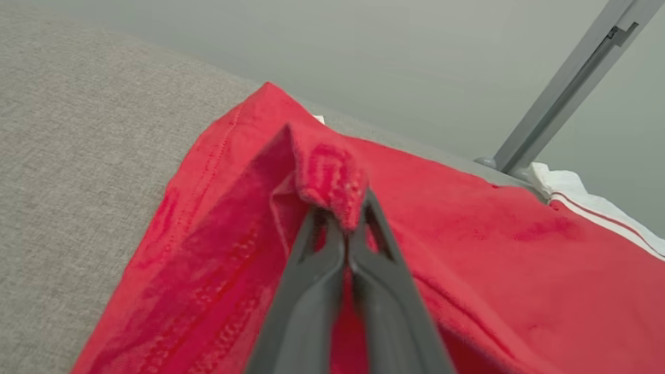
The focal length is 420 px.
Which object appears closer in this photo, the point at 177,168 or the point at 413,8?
the point at 177,168

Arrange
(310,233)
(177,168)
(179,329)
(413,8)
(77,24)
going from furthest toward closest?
(413,8) → (77,24) → (177,168) → (179,329) → (310,233)

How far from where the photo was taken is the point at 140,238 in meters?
0.179

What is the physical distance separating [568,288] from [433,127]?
0.405 m

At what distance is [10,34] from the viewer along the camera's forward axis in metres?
0.264

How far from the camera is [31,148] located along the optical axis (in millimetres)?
196

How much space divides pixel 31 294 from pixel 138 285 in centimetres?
3.3

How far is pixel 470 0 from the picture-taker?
49.6 centimetres

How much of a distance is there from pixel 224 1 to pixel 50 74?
327 mm

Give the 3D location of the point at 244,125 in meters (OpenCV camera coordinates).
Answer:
(-0.052, -0.036, 0.247)

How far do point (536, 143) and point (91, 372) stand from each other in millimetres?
635

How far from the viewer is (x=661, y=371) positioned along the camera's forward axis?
21.6 centimetres

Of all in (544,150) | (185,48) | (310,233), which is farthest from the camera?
(544,150)

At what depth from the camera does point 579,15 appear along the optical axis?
1.625 ft

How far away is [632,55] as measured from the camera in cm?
52.3

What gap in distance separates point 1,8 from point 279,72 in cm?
33.4

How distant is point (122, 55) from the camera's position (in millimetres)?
291

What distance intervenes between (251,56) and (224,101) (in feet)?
1.003

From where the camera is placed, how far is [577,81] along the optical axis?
1.821 ft

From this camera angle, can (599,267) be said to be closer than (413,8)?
Yes

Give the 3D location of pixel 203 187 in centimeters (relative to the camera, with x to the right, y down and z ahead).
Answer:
(-6.1, 0.0, 20.4)

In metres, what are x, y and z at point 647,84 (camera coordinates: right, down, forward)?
(0.436, -0.141, 0.544)

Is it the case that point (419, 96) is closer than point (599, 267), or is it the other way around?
point (599, 267)
